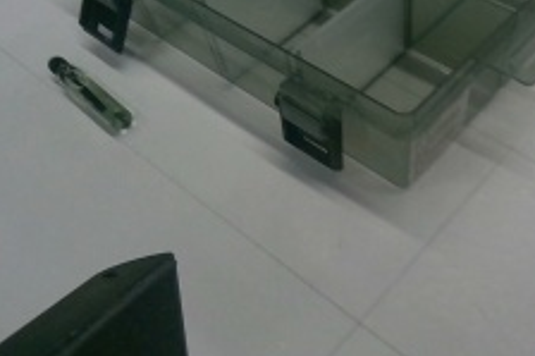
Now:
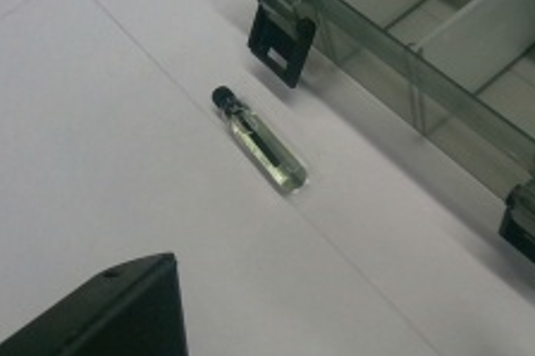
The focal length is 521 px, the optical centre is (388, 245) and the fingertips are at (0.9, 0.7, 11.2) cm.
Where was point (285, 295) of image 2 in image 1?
[114, 207]
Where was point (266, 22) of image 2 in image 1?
[93, 3]
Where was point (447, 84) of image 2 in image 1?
[224, 21]
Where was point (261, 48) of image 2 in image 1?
[91, 25]
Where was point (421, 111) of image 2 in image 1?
[222, 59]
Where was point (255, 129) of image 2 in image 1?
[86, 85]
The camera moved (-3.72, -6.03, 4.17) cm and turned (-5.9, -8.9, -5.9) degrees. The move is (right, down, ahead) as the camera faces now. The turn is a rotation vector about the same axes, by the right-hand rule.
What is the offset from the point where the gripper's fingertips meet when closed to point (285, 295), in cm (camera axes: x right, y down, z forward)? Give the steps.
Match in image 1: (114, 207)
Lens distortion: small
With the camera's turn undone = (114, 207) rotated by (5.9, 8.9, 5.9) degrees = (215, 134)
Shift in y = 134 - 295 = -161 px
Pixels from centre = 134 - 245 = -111 px
Depth = (focal length * move down - pixels from centre * move ahead) / shift = (521 * (-6.03) - (-111) * 4.17) / (-161) = (-3141.63 - (-462.87)) / (-161) = -2678.76 / (-161) = 16.6 cm
Right of the camera = (x - centre x) * depth / focal length = (285 - 388) * 16.6 / 521 = -3.3 cm
Down from the camera = (y - centre y) * depth / focal length = (295 - 245) * 16.6 / 521 = 1.6 cm
From the fingertips = (right, down, depth) - fingertips = (-3.3, 1.6, 16.6) - (0.9, 0.7, 11.2) = (-4.2, 0.9, 5.4) cm
Between the fingers? no
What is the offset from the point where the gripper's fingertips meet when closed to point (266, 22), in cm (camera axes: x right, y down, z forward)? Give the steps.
Match in image 1: (93, 3)
Lens distortion: small
With the camera's turn undone = (93, 3) rotated by (5.9, 8.9, 5.9) degrees = (207, -71)
Shift in y = -71 - 22 = -93 px
Pixels from centre = -71 - 245 = -316 px
Depth = (focal length * move down - pixels from centre * move ahead) / shift = (521 * (-6.03) - (-316) * 4.17) / (-93) = (-3141.63 - (-1317.72)) / (-93) = -1823.91 / (-93) = 19.6 cm
Right of the camera = (x - centre x) * depth / focal length = (266 - 388) * 19.6 / 521 = -4.6 cm
Down from the camera = (y - centre y) * depth / focal length = (22 - 245) * 19.6 / 521 = -8.4 cm
From the fingertips = (right, down, depth) - fingertips = (-4.6, -8.4, 19.6) - (0.9, 0.7, 11.2) = (-5.5, -9.1, 8.4) cm
Between the fingers? no
